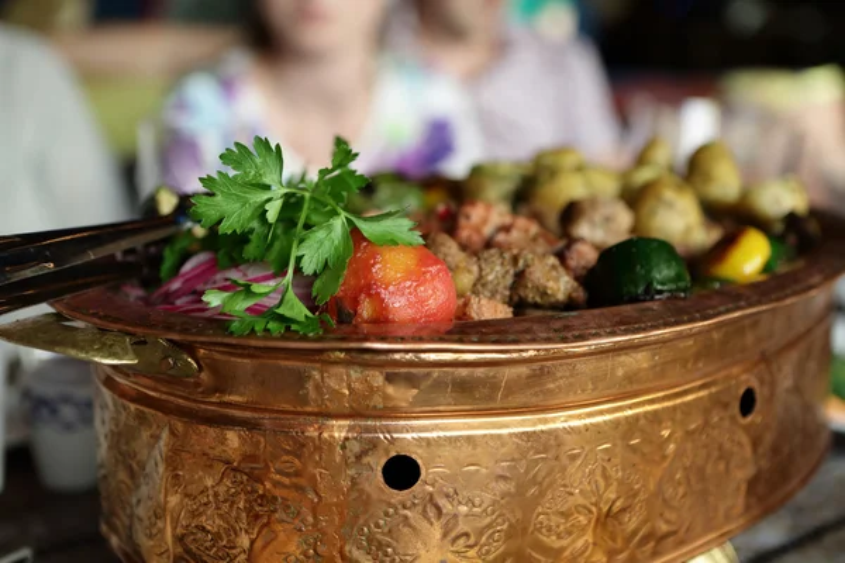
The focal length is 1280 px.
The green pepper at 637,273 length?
Taking its longest dimension, the green pepper at 637,273 measures about 5.0 centimetres.
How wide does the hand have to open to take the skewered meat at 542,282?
The skewered meat at 542,282 is roughly 3.2 centimetres across.
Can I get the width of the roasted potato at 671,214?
The roasted potato at 671,214 measures 5.0 centimetres across.
